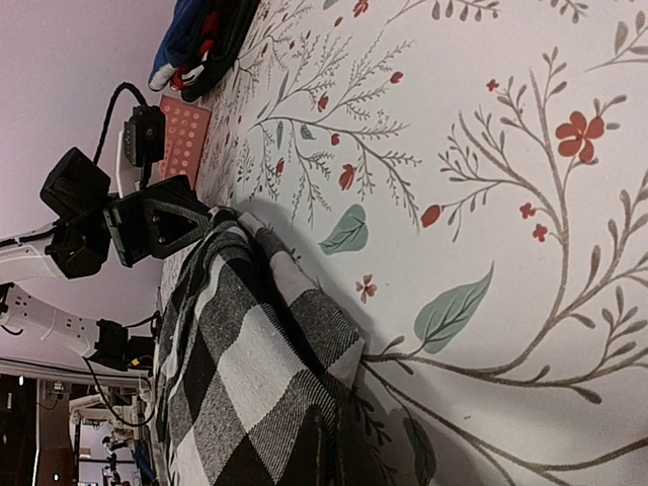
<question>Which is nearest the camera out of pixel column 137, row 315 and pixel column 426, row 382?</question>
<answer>Pixel column 426, row 382</answer>
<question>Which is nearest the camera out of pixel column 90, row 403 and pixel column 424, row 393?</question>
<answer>Pixel column 424, row 393</answer>
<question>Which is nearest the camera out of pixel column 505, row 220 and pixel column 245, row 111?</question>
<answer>Pixel column 505, row 220</answer>
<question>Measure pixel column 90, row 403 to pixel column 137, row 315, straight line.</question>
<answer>31.9 in</answer>
